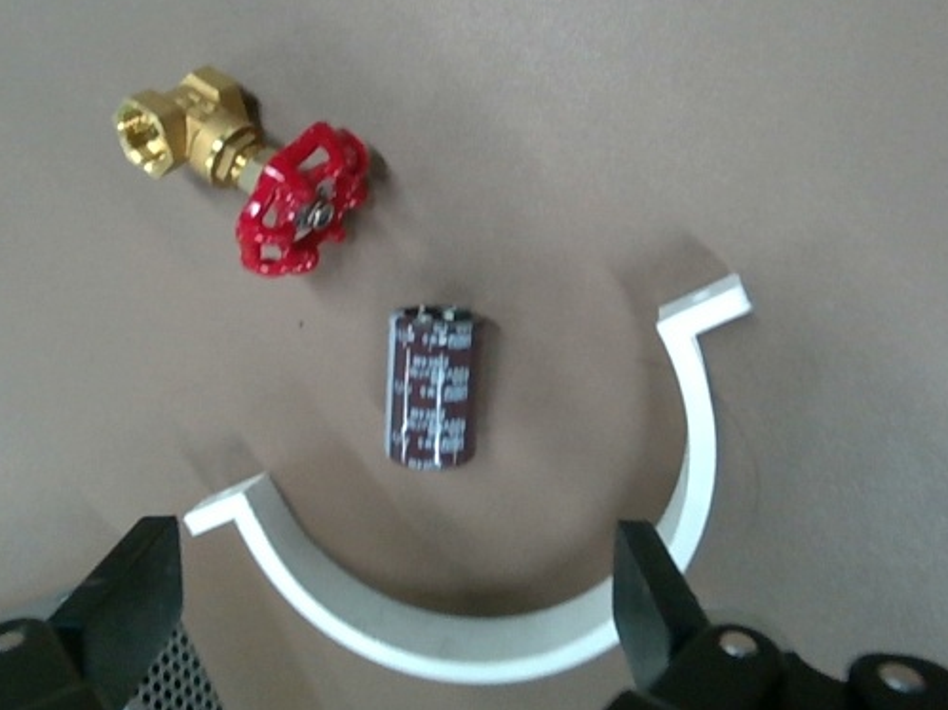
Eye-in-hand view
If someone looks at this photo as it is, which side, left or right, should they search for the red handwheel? left
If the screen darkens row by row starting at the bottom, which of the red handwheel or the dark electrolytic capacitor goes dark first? the dark electrolytic capacitor
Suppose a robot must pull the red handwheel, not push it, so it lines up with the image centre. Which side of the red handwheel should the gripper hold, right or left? right
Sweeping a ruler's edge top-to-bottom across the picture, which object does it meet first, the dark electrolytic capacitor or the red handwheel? the red handwheel
